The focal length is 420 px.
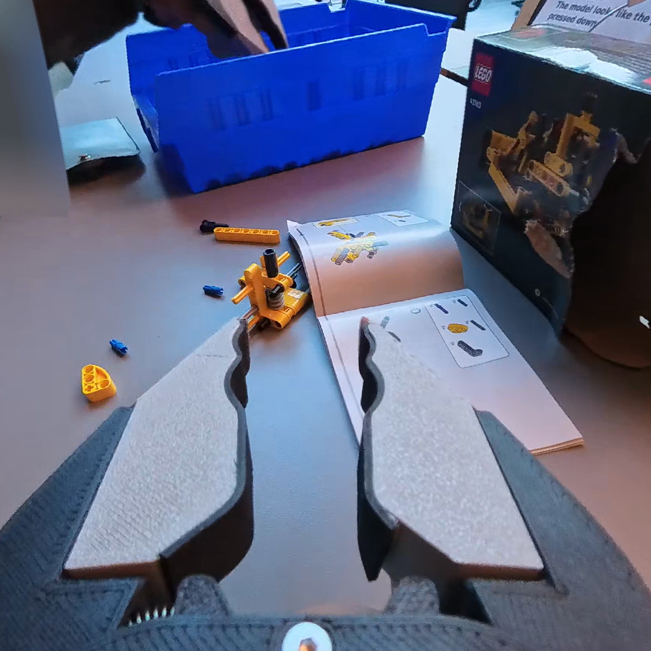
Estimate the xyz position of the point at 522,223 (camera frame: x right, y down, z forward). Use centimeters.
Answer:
(11.8, -5.9, 26.4)

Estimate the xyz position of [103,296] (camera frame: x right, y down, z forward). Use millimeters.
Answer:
(-162, -19, 301)

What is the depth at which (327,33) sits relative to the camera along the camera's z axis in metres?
0.567

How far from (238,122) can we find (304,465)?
0.322 meters

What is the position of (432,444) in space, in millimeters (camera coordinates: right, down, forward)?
(22, 25, 84)

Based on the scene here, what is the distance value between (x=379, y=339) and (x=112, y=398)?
0.580 feet

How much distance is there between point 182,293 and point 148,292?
0.085 feet

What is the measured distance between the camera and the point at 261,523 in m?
0.172

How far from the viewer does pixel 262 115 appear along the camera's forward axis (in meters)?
0.395

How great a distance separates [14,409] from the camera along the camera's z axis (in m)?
0.224

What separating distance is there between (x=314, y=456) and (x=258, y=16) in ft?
1.476

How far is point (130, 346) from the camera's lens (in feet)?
0.853

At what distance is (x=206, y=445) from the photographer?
81 millimetres

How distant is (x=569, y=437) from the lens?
196 millimetres

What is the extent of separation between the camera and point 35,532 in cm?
6.2

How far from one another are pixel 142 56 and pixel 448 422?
568 millimetres

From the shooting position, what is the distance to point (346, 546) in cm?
16.4
